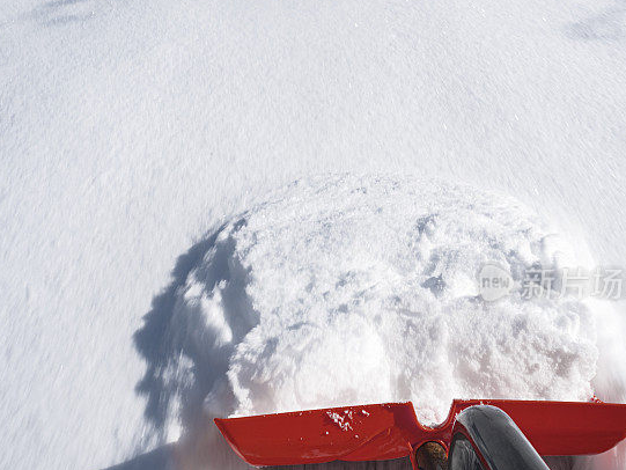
the spot at pixel (x=294, y=155) or the snow mound @ (x=385, y=302) nearer camera: the snow mound @ (x=385, y=302)
the red snow shovel @ (x=410, y=434) or the spot at pixel (x=194, y=222) nearer camera: the red snow shovel @ (x=410, y=434)
the spot at pixel (x=265, y=435) or the spot at pixel (x=74, y=279) nearer camera: the spot at pixel (x=265, y=435)
Euclidean distance the snow mound @ (x=385, y=302) to the red snow shovel @ (x=410, y=434): 18.6 centimetres
the spot at pixel (x=294, y=155) / the spot at pixel (x=265, y=435) distance: 60.9 centimetres
the spot at pixel (x=194, y=222)–the spot at pixel (x=74, y=279) distance: 21.6 centimetres
